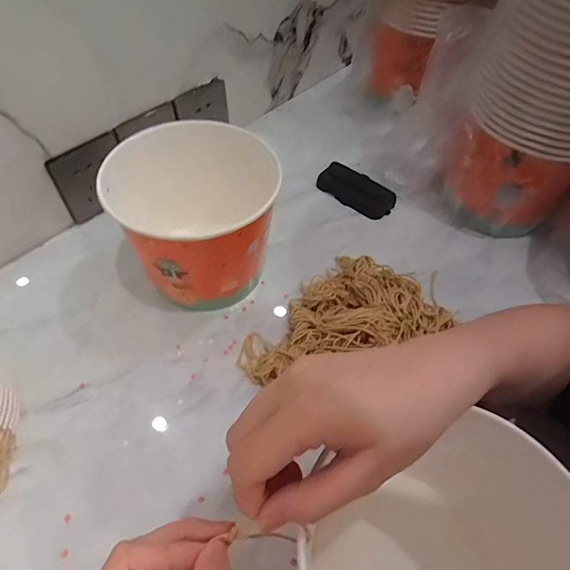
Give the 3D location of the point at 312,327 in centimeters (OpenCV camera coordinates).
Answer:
(2.8, 4.3, 41.4)

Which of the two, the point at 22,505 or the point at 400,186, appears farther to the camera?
the point at 400,186

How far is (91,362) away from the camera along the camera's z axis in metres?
0.407

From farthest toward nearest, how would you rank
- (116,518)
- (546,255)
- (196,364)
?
(546,255), (196,364), (116,518)

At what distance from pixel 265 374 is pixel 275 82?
19.65 inches

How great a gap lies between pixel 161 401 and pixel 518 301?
0.411 metres

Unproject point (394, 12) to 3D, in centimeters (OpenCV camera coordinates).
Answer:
(16.1, -39.8, 59.6)

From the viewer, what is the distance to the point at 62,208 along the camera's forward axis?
0.483m

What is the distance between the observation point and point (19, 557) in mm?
313

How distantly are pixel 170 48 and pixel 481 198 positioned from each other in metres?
0.415

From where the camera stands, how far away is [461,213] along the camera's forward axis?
1.785 ft

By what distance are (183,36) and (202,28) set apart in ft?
0.086

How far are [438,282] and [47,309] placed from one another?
44.5 centimetres

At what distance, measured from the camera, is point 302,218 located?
0.536 meters

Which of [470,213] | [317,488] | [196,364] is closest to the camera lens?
[317,488]

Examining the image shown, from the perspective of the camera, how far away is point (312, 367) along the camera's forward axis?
0.711 ft

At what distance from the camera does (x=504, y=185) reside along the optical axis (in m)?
0.462

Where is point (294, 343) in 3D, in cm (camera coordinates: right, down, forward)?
(0.9, 5.8, 40.4)

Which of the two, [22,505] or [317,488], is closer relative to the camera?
[317,488]

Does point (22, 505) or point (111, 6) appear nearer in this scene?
point (22, 505)

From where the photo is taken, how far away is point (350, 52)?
773 mm

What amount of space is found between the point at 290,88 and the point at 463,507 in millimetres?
662

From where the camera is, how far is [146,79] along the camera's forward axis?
1.596 ft
